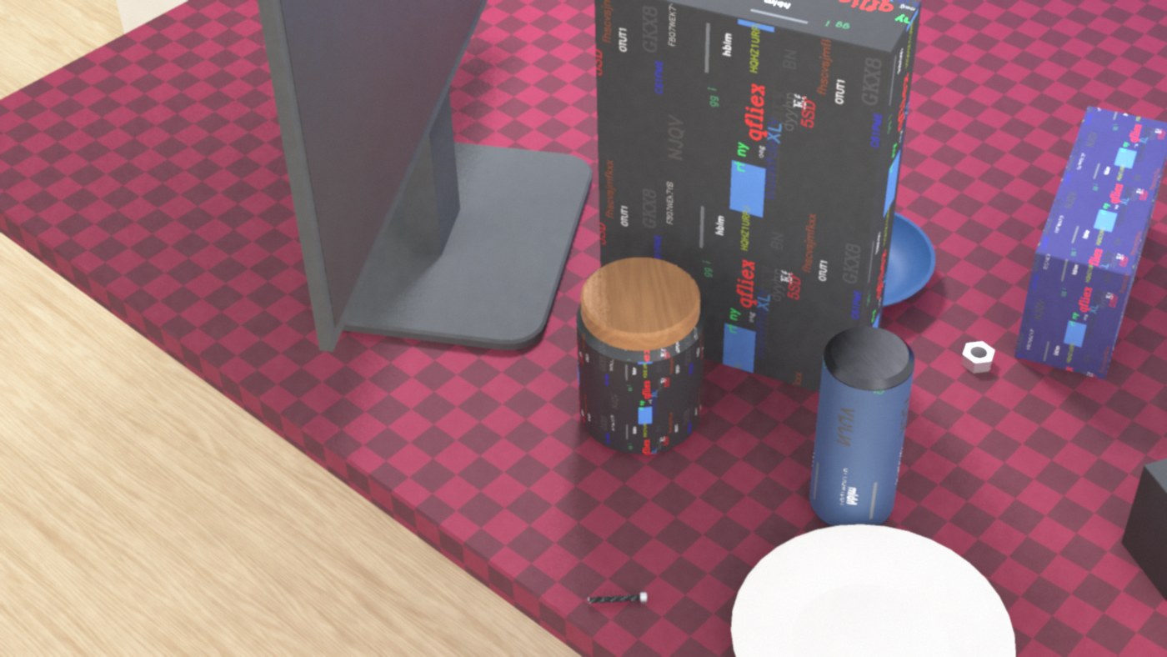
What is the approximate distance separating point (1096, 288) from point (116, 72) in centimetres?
83.4

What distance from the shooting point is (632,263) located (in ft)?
3.619

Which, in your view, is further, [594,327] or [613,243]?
[613,243]

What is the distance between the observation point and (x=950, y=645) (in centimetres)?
100.8

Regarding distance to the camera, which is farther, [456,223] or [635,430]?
[456,223]

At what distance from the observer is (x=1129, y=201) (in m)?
1.160

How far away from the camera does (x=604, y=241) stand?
116.3cm

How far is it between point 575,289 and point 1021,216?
1.133 ft

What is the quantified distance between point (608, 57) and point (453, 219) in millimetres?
271

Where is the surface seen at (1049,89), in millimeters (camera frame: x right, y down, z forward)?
(384, -197, 1418)

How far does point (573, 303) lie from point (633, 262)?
5.65 inches

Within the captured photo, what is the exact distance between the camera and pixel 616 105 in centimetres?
108.1

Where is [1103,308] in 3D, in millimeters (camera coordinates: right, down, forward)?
(342, -13, 1131)

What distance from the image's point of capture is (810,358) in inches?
45.29

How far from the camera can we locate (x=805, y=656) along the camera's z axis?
100.6cm

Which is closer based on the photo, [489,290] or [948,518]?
[948,518]

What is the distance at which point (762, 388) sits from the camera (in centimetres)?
117.3
